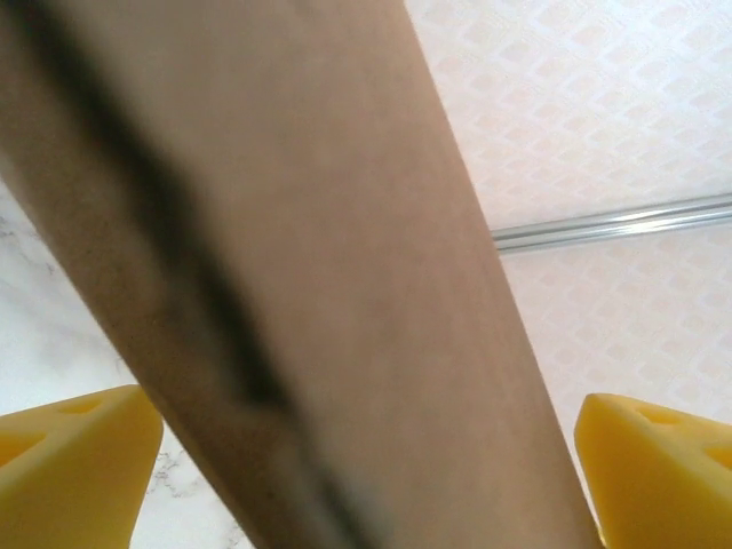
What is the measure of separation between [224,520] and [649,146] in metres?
0.68

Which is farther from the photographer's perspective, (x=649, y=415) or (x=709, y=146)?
(x=709, y=146)

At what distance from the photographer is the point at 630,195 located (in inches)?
27.37

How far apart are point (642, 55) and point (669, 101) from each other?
3.61 inches

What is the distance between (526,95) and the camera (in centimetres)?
52.2

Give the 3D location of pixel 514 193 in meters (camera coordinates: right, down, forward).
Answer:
(0.232, -0.122, 0.694)

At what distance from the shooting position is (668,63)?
482mm

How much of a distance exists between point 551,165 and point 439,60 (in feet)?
0.82

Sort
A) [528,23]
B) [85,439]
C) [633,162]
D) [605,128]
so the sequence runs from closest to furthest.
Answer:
1. [85,439]
2. [528,23]
3. [605,128]
4. [633,162]

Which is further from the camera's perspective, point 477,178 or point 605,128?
point 477,178

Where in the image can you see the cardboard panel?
[297, 252]

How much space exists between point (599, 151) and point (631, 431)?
2.065 ft

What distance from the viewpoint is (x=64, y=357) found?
0.29 meters

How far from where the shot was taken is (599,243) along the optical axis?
75.1 centimetres

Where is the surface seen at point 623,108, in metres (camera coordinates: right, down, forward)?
(0.314, -0.199, 0.537)

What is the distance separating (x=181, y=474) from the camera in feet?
1.24

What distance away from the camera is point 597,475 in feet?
0.28

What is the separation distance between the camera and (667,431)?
0.07 m
